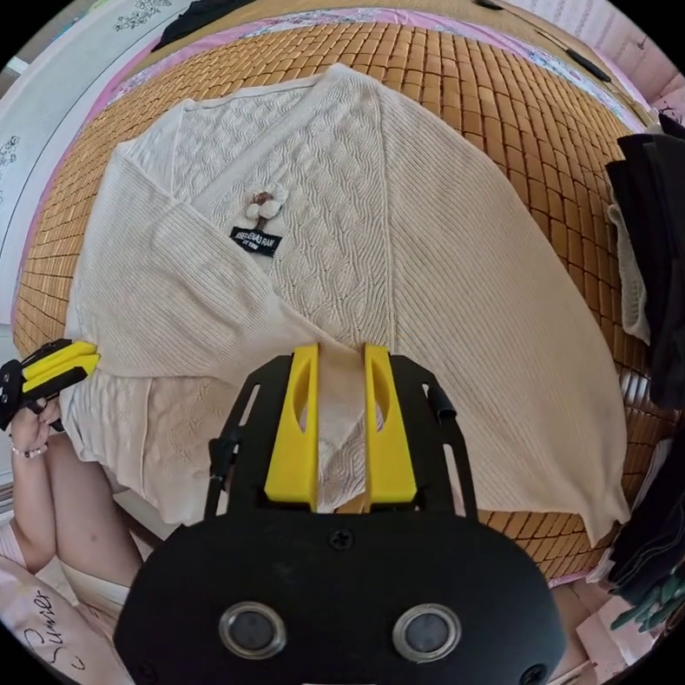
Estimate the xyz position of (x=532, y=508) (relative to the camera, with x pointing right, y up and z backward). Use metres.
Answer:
(0.197, -0.169, -0.170)

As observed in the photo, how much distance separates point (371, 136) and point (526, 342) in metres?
0.25

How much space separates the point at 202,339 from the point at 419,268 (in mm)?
203

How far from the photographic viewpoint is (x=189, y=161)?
0.766 ft

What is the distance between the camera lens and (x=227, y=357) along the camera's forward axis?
20.5cm

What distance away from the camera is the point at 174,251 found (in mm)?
220

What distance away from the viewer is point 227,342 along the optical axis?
205 mm

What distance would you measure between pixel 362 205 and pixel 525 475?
11.38 inches

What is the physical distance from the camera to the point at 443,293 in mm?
188

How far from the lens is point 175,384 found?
0.21 metres

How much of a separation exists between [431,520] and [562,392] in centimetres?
22.4

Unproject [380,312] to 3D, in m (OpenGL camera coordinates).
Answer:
(0.030, 0.023, -0.191)

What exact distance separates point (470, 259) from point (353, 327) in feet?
0.38

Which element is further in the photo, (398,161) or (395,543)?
(398,161)

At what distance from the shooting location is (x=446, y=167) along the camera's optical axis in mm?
193

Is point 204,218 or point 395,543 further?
point 204,218

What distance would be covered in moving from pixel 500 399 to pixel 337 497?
163 millimetres

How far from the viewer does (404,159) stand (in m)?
0.20

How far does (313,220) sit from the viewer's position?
20.3 cm

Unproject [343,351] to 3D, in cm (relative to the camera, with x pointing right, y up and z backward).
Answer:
(0.1, -0.7, -19.1)
